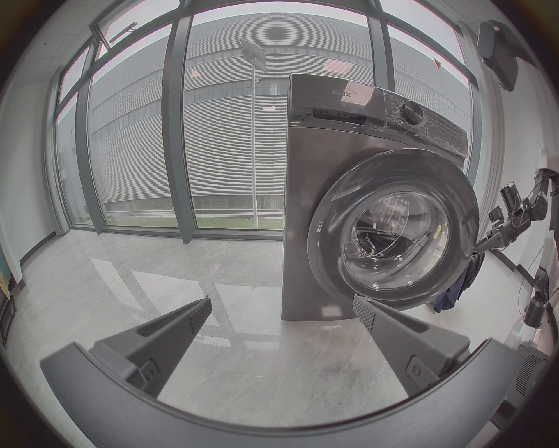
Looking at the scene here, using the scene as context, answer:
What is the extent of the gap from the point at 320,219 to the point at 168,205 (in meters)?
1.349

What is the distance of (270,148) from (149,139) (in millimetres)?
999

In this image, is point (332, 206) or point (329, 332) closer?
point (332, 206)

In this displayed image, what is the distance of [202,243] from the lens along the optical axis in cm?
115.2

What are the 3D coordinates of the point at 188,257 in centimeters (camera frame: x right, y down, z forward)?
(-65.3, 24.0, 98.3)

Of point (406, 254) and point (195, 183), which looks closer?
point (406, 254)

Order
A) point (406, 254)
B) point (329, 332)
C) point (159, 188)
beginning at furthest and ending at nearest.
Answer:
point (159, 188)
point (329, 332)
point (406, 254)

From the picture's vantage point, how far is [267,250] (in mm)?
1090

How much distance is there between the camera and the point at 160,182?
3.457ft

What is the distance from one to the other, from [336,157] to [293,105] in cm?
14.2

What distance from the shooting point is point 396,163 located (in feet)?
0.949

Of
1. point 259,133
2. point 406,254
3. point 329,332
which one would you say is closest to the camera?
point 406,254

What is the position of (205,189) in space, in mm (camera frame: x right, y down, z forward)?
(-586, -274, 1115)

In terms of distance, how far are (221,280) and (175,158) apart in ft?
2.935

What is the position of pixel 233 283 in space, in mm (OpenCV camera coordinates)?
(-259, 336, 800)

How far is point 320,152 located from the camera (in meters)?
0.304

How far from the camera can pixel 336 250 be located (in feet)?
1.267

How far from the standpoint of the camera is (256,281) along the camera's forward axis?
2.719 feet

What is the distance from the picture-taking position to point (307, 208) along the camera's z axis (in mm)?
364

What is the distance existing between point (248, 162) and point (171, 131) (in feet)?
1.955

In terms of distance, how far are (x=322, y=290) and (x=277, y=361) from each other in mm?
324

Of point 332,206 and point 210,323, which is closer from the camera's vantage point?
point 332,206

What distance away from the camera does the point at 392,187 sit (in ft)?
1.036
